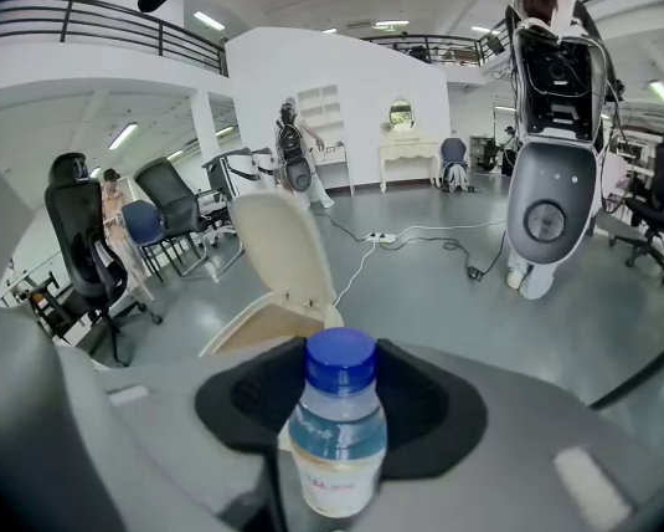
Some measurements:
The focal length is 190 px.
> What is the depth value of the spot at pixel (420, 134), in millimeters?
It's 2685 millimeters away.
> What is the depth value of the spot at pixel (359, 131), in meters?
About 2.811 meters from the camera.
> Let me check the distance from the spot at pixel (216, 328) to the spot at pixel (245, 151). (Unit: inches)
Straight line: 100.8 inches.
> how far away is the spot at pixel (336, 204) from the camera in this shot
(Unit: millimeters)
Somewhere near 2741 millimeters.
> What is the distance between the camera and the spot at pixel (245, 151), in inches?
Roughly 93.2 inches.
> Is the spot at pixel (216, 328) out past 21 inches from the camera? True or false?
True
